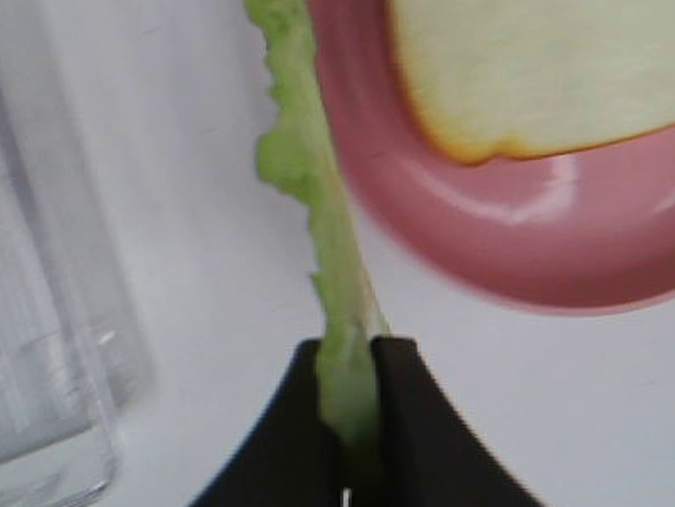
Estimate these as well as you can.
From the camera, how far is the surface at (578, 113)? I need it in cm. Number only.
27.8
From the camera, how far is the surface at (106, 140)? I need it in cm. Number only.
29.3
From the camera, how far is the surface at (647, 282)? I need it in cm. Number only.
30.0
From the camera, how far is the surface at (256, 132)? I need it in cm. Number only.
29.9
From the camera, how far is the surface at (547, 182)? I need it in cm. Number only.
30.9
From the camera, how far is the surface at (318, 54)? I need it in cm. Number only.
28.2
